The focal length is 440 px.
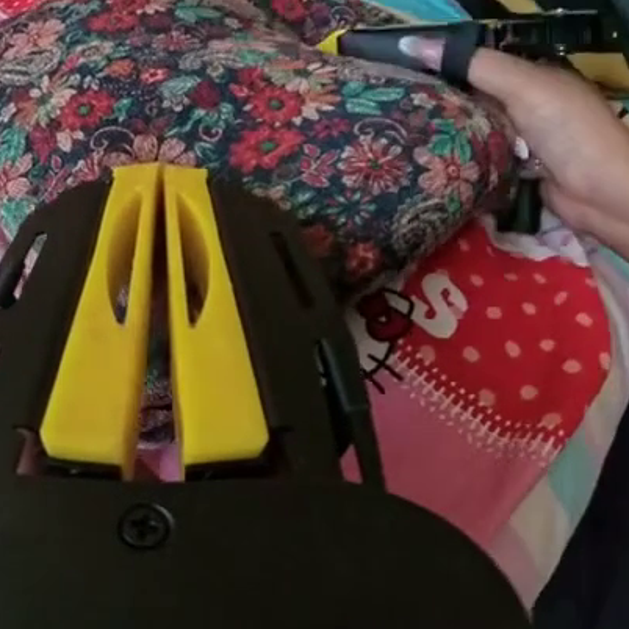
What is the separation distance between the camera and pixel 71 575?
0.149 ft

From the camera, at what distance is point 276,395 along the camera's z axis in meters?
0.077

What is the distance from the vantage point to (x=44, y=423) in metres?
0.062

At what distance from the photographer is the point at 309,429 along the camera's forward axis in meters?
0.075

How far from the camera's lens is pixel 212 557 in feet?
0.173

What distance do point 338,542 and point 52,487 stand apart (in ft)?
0.125

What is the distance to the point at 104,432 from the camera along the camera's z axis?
6.4 cm

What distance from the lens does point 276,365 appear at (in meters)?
0.080

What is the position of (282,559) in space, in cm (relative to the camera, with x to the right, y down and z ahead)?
(-0.2, 3.2, 5.5)

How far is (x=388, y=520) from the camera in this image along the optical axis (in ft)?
0.204

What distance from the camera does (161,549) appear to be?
0.051 metres

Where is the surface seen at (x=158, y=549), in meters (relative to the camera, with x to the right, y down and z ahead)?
(-0.017, 0.031, 0.051)

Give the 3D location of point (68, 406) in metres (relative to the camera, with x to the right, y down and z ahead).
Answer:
(-0.038, 0.017, 0.065)
